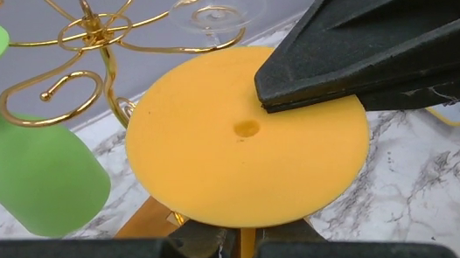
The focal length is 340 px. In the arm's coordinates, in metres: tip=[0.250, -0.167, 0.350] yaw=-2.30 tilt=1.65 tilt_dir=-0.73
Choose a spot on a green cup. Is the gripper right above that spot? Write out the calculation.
Green cup: at (46, 177)
Going straight down, the gripper lands at: (255, 178)
Error right in the image ≈ -0.176 m
Error up in the image ≈ 0.074 m
Image right, in the arm's axes = (cos(yaw), sin(yaw)) = (cos(-2.30), sin(-2.30)) = (-0.666, -0.746)
Image up, in the arm's axes = (-sin(yaw), cos(yaw)) = (0.746, -0.666)
Move = error right × image right + error up × image up = -0.176 × (-0.666, -0.746) + 0.074 × (0.746, -0.666) = (0.172, 0.082) m
Target = tip + move = (0.250, -0.167) + (0.172, 0.082) = (0.422, -0.085) m
Length of the move = √(0.172² + 0.082²) = 0.191 m
Lined up (within 0.02 m)? 0.191 ≥ 0.02, so no
